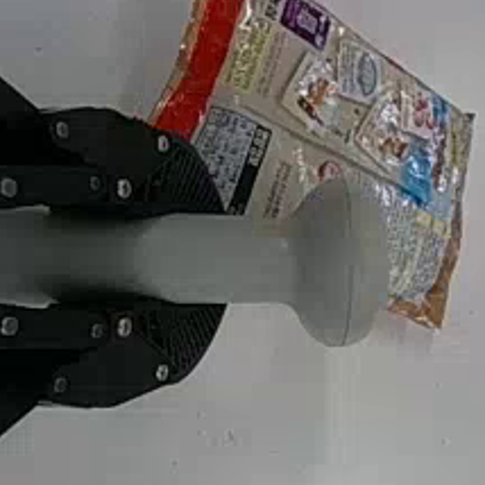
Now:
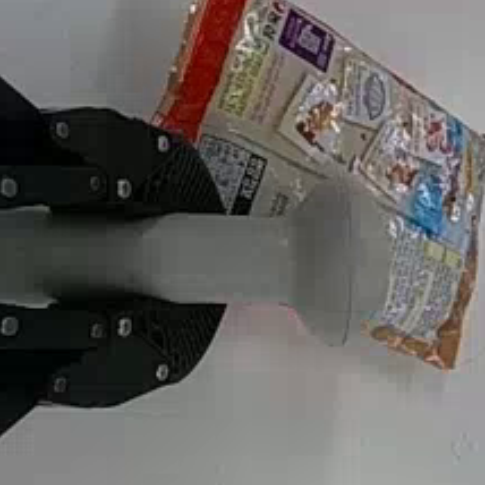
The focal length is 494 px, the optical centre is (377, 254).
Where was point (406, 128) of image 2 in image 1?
[396, 104]
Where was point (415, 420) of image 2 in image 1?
[405, 376]
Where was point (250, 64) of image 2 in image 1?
[254, 42]
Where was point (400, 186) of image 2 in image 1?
[391, 158]
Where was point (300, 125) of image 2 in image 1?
[300, 100]
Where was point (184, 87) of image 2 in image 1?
[193, 63]
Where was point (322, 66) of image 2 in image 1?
[320, 46]
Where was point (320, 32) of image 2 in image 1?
[317, 14]
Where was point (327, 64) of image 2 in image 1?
[323, 44]
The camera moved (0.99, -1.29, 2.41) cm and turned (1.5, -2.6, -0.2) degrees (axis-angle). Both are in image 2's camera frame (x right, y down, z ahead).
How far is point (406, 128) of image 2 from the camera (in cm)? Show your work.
Same point in image 1: (396, 104)
Lens distortion: small
Corrected for the turn = (396, 104) rotated by (-1.5, 2.6, 0.2) degrees = (419, 118)
Disparity in x = 419 − 406 = 13 px
Pixels from centre = 419 − 377 = 42 px
Depth = (focal length × move right − pixels from centre × move ahead) / disparity = (494 × 0.99 − 42 × 2.41) / 13 = (489.06 − 101.22) / 13 = 387.84 / 13 = 29.8 cm
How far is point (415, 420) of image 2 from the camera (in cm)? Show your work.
Same point in image 1: (405, 376)
Lens distortion: small
Corrected for the turn = (405, 376) rotated by (-1.5, 2.6, 0.2) degrees = (427, 390)
Disparity in y = 390 − 420 = -30 px
Pixels from centre = 390 − 254 = 136 px
Depth = (focal length × move down − pixels from centre × move ahead) / disparity = (494 × (-1.29) − 136 × 2.41) / (-30) = (-637.26 − 327.76) / (-30) = -965.02 / (-30) = 32.2 cm
